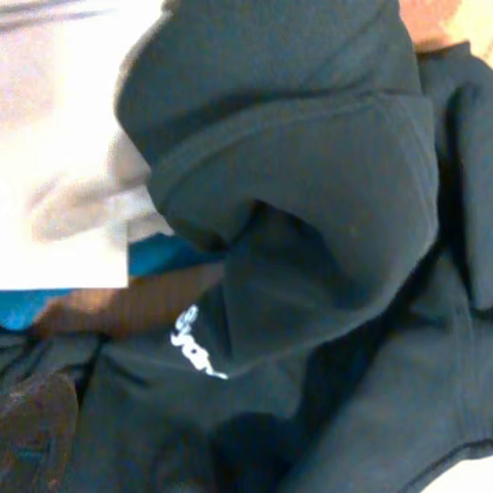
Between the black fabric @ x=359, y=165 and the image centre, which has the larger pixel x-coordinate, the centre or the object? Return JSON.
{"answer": "the object"}

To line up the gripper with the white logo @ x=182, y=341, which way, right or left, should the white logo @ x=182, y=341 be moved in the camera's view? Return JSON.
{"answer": "right"}

